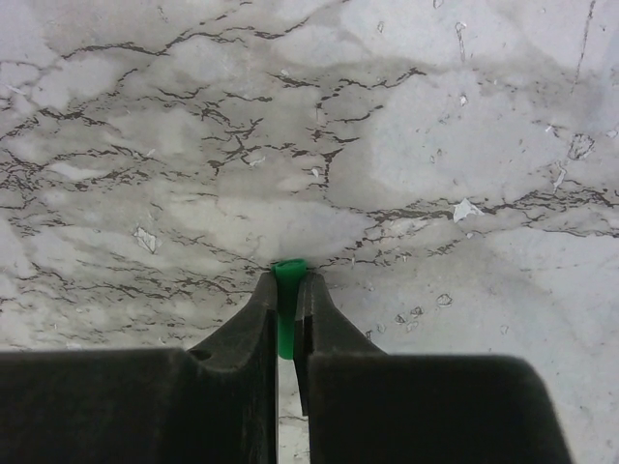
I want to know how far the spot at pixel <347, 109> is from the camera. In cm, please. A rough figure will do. 13
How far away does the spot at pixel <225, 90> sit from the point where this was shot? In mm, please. 131
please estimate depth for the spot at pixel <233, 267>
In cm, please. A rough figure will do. 15
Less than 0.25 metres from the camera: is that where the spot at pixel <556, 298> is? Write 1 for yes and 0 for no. 1
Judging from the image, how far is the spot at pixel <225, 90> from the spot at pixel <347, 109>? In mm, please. 42
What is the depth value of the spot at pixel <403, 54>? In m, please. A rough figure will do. 0.12
